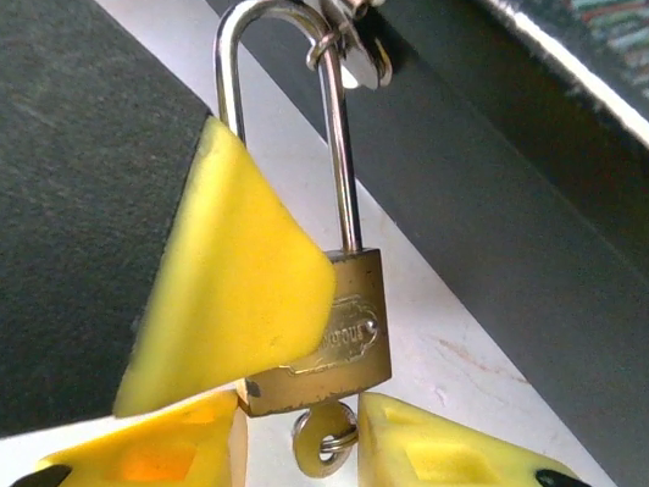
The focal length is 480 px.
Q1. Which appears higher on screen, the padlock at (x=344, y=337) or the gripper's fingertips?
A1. In the image, the padlock at (x=344, y=337) appears higher than the gripper's fingertips.

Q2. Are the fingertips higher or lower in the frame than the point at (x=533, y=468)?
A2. In the frame, the fingertips appear higher than the point at (x=533, y=468).

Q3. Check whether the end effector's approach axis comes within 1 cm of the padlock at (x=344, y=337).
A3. no

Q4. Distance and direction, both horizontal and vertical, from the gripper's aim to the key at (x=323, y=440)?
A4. Correction is 0.4 cm to the right and 0.2 cm down.

